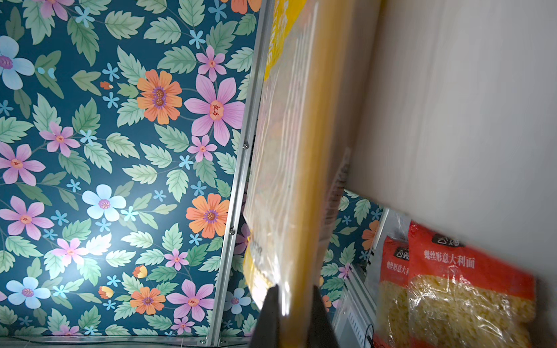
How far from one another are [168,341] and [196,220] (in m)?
0.36

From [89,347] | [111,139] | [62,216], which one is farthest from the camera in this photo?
[89,347]

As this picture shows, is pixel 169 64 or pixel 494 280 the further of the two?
pixel 169 64

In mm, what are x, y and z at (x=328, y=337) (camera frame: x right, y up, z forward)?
(14, -44, 65)

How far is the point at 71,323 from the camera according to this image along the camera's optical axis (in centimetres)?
63.2

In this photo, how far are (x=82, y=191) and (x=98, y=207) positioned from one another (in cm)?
4.6

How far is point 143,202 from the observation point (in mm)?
559

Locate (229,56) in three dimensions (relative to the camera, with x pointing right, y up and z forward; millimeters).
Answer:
(-102, 236, 480)

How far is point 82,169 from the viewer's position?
0.52 meters

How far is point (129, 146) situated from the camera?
0.52m

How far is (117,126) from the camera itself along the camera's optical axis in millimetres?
501

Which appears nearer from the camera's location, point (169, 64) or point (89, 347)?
point (169, 64)

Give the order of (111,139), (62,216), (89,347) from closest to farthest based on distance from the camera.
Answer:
(111,139), (62,216), (89,347)

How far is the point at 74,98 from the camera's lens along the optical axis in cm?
47.6

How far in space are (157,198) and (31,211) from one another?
0.26 m

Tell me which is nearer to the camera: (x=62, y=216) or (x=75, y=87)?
(x=75, y=87)

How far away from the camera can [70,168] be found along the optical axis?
0.52m

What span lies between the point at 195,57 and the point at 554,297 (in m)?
0.66

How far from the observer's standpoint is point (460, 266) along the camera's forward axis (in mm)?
313

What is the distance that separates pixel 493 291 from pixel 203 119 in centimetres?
56.8

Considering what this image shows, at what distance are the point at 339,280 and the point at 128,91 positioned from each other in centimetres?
73.3

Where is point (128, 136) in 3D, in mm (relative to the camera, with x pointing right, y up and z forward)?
(-326, 78, 509)

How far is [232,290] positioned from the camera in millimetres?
670
